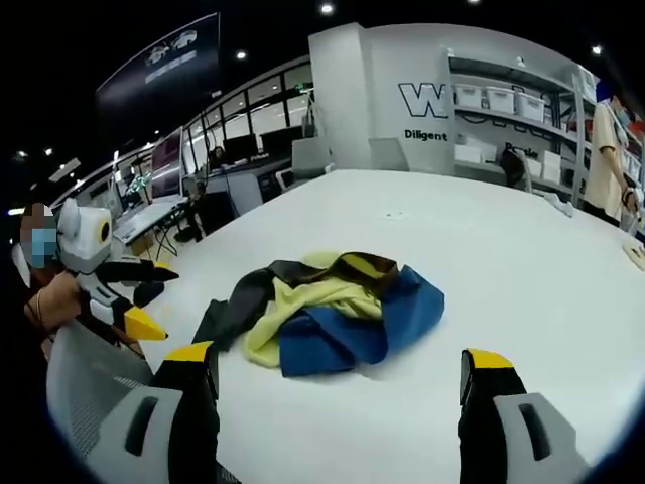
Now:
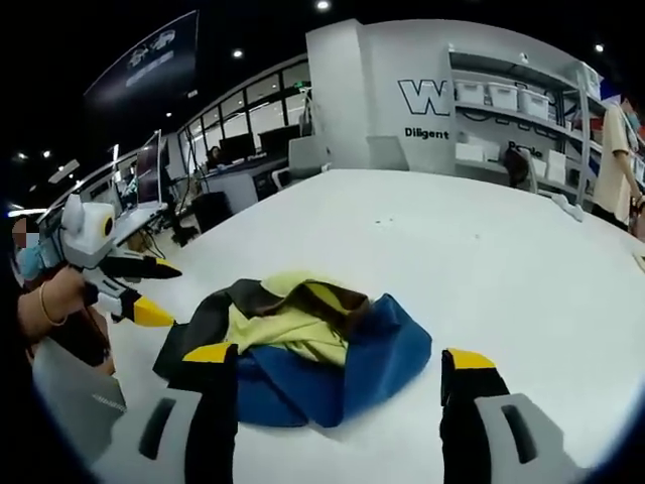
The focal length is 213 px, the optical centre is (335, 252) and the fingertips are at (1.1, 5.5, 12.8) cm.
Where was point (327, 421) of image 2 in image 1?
[372, 359]
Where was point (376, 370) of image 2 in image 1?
[406, 318]
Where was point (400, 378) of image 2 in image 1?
[425, 324]
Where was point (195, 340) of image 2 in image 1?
[236, 314]
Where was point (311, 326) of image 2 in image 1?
[352, 287]
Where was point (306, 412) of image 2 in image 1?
[355, 354]
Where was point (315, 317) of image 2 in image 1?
[352, 282]
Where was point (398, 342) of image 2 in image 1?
[420, 297]
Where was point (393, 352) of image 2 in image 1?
[417, 303]
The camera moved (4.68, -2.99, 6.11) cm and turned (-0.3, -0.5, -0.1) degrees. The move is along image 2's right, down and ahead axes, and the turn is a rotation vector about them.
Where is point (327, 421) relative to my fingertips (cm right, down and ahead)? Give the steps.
Same point in image 1: (372, 359)
Lens distortion: too large to triangulate
Depth by eye ≈ 13.3 cm
Right of the camera ≈ -0.7 cm
Down from the camera ≈ 13.8 cm
Offset = (right, down, depth) - fingertips = (-0.7, 13.8, 13.3) - (1.1, 5.5, 12.8) = (-1.8, 8.3, 0.5) cm
If I closed now, would that point be between the fingertips? no
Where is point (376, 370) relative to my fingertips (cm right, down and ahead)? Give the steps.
Same point in image 1: (406, 318)
Lens distortion: too large to triangulate
Depth by eye ≈ 15.7 cm
Right of the camera ≈ 3.5 cm
Down from the camera ≈ 9.9 cm
Offset = (right, down, depth) - fingertips = (3.5, 9.9, 15.7) - (1.1, 5.5, 12.8) = (2.4, 4.4, 2.9) cm
If I closed now, would that point be between the fingertips? no
